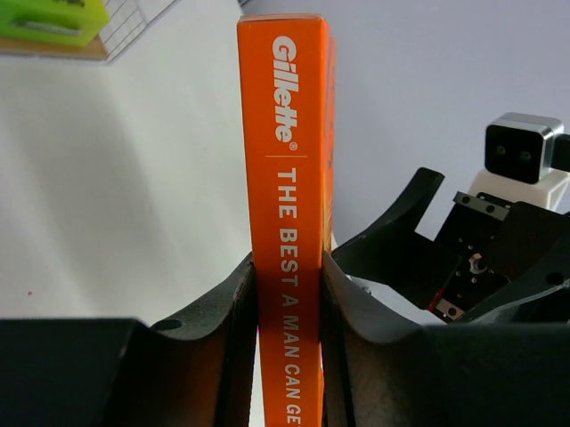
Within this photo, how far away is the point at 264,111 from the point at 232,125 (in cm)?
48.7

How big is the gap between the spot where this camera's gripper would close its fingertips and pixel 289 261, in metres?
0.032

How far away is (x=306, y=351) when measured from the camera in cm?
12.9

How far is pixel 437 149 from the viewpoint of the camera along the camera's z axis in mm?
699

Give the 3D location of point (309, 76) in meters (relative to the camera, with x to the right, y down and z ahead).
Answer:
(0.005, -0.038, 0.095)

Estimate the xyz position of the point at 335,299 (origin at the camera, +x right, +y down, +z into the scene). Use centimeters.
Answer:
(1.2, 2.3, 9.3)

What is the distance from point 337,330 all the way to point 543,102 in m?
0.721

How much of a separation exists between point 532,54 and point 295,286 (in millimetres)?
693

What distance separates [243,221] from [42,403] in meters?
0.495

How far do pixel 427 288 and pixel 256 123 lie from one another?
215mm

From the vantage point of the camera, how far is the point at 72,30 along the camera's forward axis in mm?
316

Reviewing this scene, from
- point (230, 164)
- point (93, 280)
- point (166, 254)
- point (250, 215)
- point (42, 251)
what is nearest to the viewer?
point (250, 215)

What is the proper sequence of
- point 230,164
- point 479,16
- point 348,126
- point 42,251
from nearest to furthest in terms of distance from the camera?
point 42,251
point 230,164
point 479,16
point 348,126

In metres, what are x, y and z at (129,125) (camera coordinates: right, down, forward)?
(-0.183, -0.102, 0.395)

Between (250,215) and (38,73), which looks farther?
(38,73)

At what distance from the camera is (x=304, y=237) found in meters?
0.113

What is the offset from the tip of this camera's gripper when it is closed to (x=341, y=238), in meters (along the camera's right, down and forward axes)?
(0.126, 0.039, 0.695)

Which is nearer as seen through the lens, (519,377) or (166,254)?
(519,377)

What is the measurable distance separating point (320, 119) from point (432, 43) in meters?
0.670

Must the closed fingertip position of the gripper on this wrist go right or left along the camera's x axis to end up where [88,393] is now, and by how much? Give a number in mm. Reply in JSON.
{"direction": "left", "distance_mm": 16}

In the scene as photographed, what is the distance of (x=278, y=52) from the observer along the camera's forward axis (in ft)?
0.304

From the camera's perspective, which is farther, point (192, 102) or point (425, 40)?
point (425, 40)

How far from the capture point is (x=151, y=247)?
0.377 meters

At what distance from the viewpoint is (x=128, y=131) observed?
15.44 inches

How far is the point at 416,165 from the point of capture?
72.5 cm

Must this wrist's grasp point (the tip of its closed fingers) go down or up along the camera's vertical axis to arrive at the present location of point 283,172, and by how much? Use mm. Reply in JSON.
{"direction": "up", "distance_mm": 31}

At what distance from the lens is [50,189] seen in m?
0.306
